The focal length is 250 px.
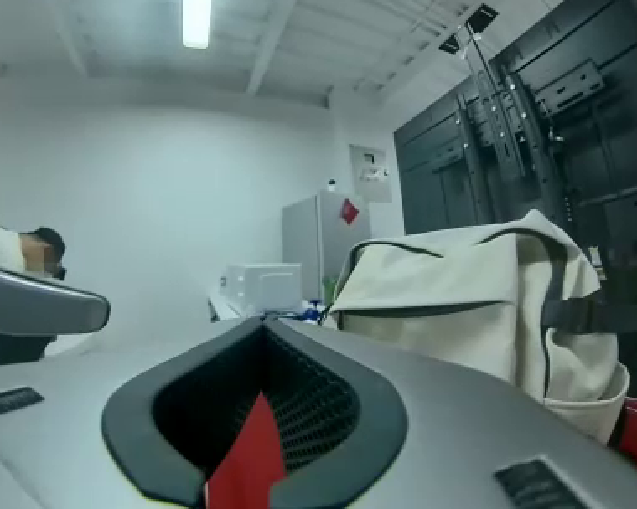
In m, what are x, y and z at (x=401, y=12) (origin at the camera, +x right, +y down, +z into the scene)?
(0.849, -1.999, 1.570)

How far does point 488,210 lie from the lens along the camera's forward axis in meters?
0.745

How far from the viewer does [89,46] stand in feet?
3.909

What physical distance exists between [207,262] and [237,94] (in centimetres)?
173.9

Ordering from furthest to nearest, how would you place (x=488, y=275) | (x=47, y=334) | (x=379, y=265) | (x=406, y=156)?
(x=406, y=156), (x=379, y=265), (x=488, y=275), (x=47, y=334)

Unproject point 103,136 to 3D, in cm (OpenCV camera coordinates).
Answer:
(-191.0, -97.3, 157.2)

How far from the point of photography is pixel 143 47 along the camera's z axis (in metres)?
1.446

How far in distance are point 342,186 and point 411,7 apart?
5.863 ft

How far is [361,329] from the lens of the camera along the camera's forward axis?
34.4 centimetres

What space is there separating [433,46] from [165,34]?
8.541ft

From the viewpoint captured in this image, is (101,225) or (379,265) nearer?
(379,265)

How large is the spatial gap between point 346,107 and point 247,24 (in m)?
1.430

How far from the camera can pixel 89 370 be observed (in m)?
0.053

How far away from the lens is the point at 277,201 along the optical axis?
7.585 ft

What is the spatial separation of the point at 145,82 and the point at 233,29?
3.520ft

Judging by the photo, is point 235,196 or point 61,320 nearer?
point 61,320

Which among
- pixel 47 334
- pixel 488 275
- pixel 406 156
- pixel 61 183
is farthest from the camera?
pixel 61 183

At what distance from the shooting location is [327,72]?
2.324 m

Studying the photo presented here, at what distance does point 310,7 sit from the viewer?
4.754 feet

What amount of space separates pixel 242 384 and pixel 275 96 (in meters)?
2.890

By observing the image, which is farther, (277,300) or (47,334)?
(277,300)

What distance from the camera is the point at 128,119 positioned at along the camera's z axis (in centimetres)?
167.0

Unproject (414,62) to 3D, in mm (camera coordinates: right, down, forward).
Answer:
(1129, -1935, 2181)
